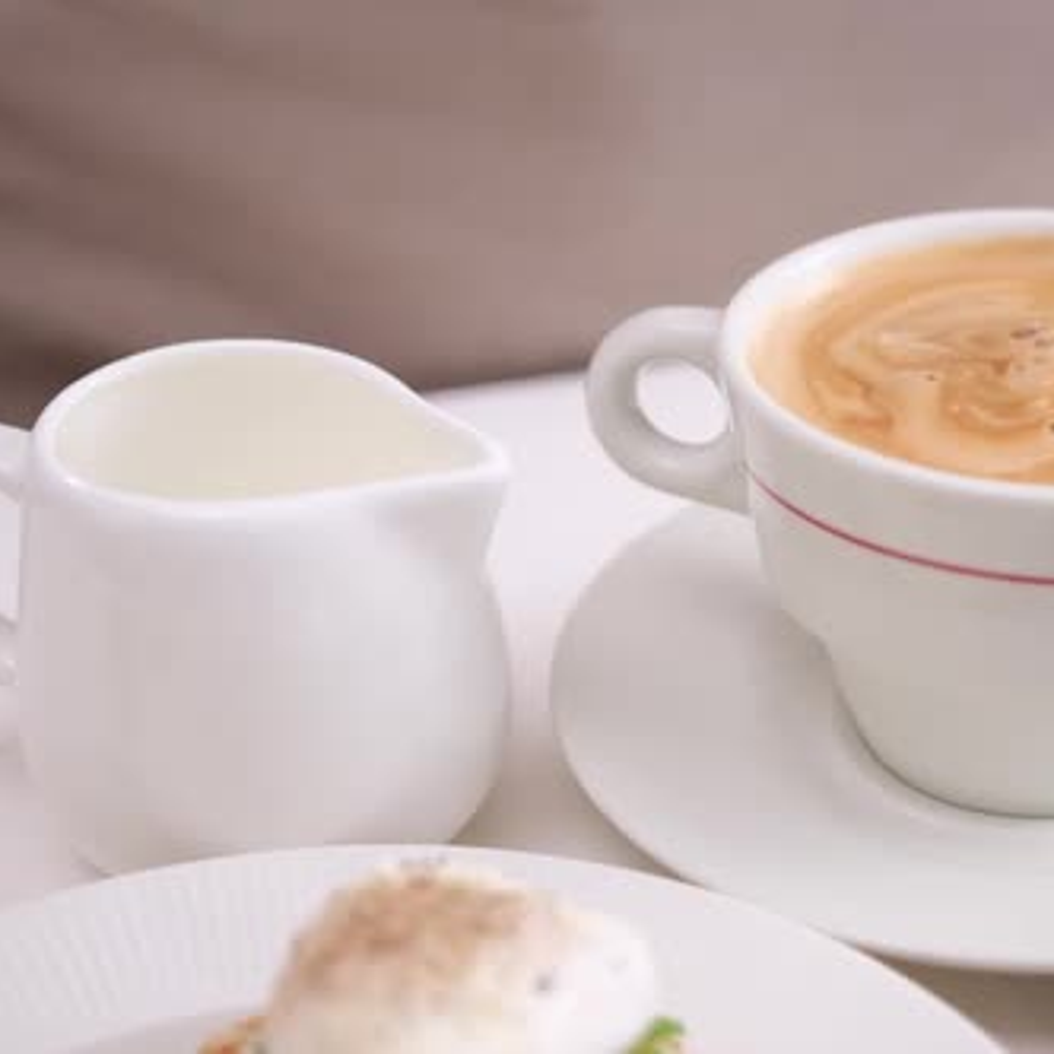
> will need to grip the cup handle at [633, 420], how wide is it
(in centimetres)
Looks like 2.2 cm.
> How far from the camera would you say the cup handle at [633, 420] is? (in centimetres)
About 59.5 cm.
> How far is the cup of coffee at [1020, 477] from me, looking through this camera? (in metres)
0.548 m, roughly.
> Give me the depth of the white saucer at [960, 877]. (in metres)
It's roughly 0.548 m from the lens.
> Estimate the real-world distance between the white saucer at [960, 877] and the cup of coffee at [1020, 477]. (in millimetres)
roughly 63 mm
